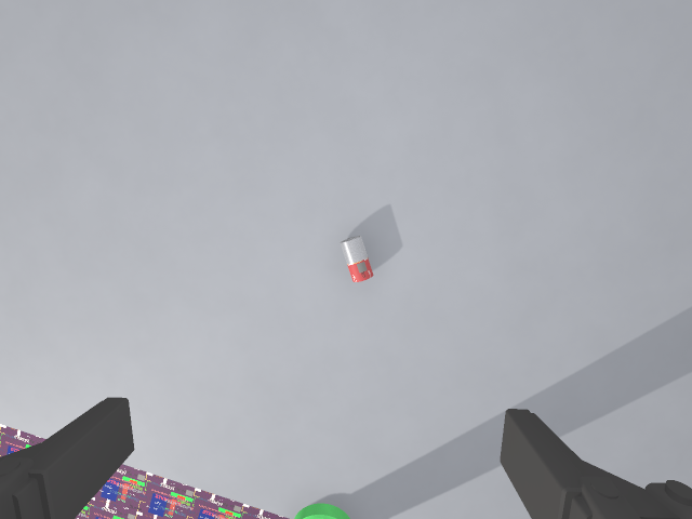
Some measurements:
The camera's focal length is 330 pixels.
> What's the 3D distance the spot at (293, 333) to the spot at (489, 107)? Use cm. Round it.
About 35 cm.
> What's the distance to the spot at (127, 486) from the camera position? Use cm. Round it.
About 159 cm.
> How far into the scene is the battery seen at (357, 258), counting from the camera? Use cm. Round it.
About 37 cm.
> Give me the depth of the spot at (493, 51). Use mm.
About 352 mm.
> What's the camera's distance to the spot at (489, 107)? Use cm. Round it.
About 36 cm.
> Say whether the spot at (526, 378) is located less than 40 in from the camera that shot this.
Yes.
